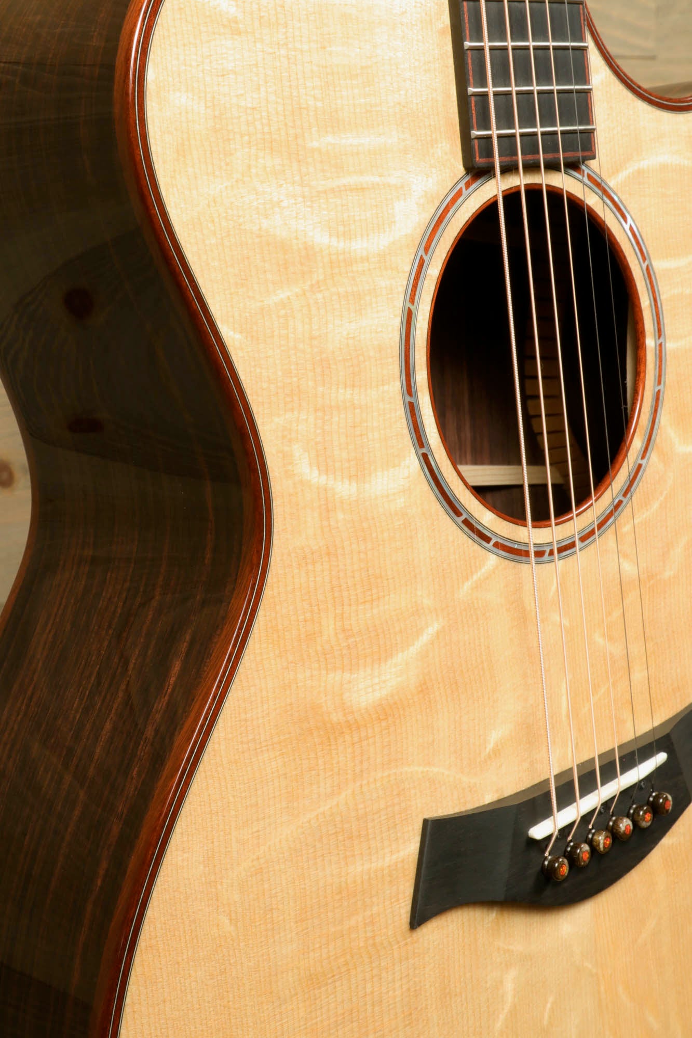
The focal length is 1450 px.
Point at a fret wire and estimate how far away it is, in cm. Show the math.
Position in the image: (533, 131)
Endpoints: (471, 134), (594, 127)
Size in the image = √((594 - 471)² + (134 - 127)²) = 123 px
True size ≈ 5.2 cm
Depth = focal length × true size / size in the image = 1450 × 5.2 / 123 = 61.3 cm
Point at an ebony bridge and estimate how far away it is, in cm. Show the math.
Position in the image: (518, 856)
Endpoints: (415, 893), (691, 771)
Size in the image = √((691 - 415)² + (893 - 771)²) = 302 px
True size ≈ 12.9 cm
Depth = focal length × true size / size in the image = 1450 × 12.9 / 302 = 61.9 cm
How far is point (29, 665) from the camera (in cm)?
60.8
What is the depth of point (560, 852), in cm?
63.4
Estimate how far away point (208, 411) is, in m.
0.550
